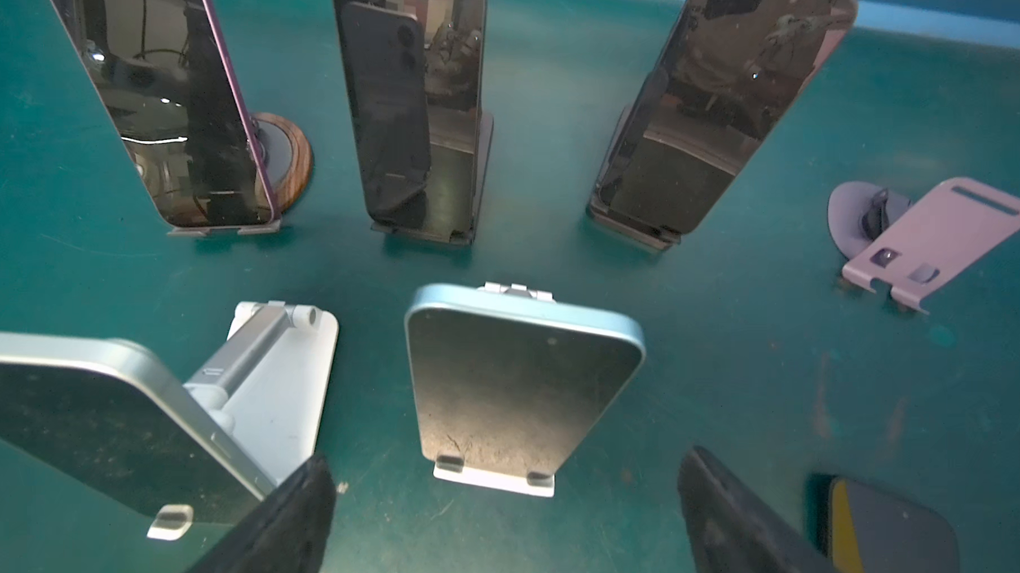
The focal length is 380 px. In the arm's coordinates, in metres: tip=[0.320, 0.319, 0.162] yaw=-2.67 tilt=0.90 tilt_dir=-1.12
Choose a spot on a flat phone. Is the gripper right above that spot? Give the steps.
Flat phone: at (899, 542)
Where the gripper would land: (487, 474)
Offset right in the image ≈ 0.248 m
Offset up in the image ≈ -0.031 m
Image right, in the arm's axes = (cos(yaw), sin(yaw)) = (cos(-2.67), sin(-2.67)) = (-0.891, -0.454)
Image up, in the arm's axes = (-sin(yaw), cos(yaw)) = (0.454, -0.891)
Move = offset right · image right + offset up · image up = 0.248 · (-0.891, -0.454) + (-0.031) · (0.454, -0.891) = (-0.235, -0.085) m
New position = tip + move = (0.320, 0.319) + (-0.235, -0.085) = (0.085, 0.234) m
Distance to move = √((-0.235)² + (-0.085)²) = 0.250 m
Lined up (within 0.02 m)? 0.250 ≥ 0.02, so no
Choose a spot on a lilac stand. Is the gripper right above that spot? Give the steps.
Lilac stand: at (938, 237)
Where the gripper would land: (487, 474)
Offset right in the image ≈ 0.303 m
Offset up in the image ≈ 0.138 m
Image right, in the arm's axes = (cos(yaw), sin(yaw)) = (cos(-2.67), sin(-2.67)) = (-0.891, -0.454)
Image up, in the arm's axes = (-sin(yaw), cos(yaw)) = (0.454, -0.891)
Move = offset right · image right + offset up · image up = 0.303 · (-0.891, -0.454) + 0.138 · (0.454, -0.891) = (-0.207, -0.261) m
New position = tip + move = (0.320, 0.319) + (-0.207, -0.261) = (0.113, 0.058) m
Distance to move = √((-0.207)² + (-0.261)²) = 0.333 m
Lined up (within 0.02 m)? 0.333 ≥ 0.02, so no
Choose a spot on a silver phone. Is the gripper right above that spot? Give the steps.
Silver phone: at (90, 430)
Where the gripper would land: (487, 474)
Offset right in the image ≈ -0.130 m
Offset up in the image ≈ 0.012 m
Image right, in the arm's axes = (cos(yaw), sin(yaw)) = (cos(-2.67), sin(-2.67)) = (-0.891, -0.454)
Image up, in the arm's axes = (-sin(yaw), cos(yaw)) = (0.454, -0.891)
Move = offset right · image right + offset up · image up = -0.130 · (-0.891, -0.454) + 0.012 · (0.454, -0.891) = (0.121, 0.048) m
New position = tip + move = (0.320, 0.319) + (0.121, 0.048) = (0.441, 0.367) m
Distance to move = √(0.121² + 0.048²) = 0.130 m
Lined up (within 0.02 m)? 0.130 ≥ 0.02, so no
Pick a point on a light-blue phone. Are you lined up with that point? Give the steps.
Light-blue phone: at (517, 378)
Where the gripper would land: (487, 474)
Offset right in the image ≈ 0.009 m
Offset up in the image ≈ 0.030 m
Image right, in the arm's axes = (cos(yaw), sin(yaw)) = (cos(-2.67), sin(-2.67)) = (-0.891, -0.454)
Image up, in the arm's axes = (-sin(yaw), cos(yaw)) = (0.454, -0.891)
Move = offset right · image right + offset up · image up = 0.009 · (-0.891, -0.454) + 0.030 · (0.454, -0.891) = (0.006, -0.031) m
New position = tip + move = (0.320, 0.319) + (0.006, -0.031) = (0.326, 0.288) m
Distance to move = √(0.006² + (-0.031)²) = 0.032 m
Lined up (within 0.02 m)? 0.032 ≥ 0.02, so no
